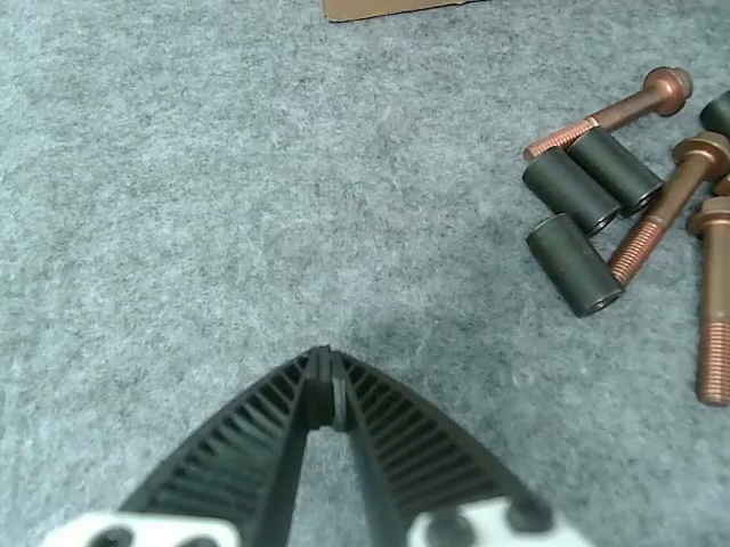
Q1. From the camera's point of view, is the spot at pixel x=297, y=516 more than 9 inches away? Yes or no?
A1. No

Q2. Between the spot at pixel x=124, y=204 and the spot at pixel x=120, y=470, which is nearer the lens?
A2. spot at pixel x=120, y=470

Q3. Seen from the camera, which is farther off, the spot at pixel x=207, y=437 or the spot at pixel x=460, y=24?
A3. spot at pixel x=460, y=24

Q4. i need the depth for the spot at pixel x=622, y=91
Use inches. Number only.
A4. 9.0

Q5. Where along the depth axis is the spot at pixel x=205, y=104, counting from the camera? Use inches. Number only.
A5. 9.0

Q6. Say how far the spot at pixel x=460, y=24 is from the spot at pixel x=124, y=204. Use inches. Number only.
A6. 6.9

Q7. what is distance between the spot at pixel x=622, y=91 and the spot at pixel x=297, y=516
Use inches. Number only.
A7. 8.6

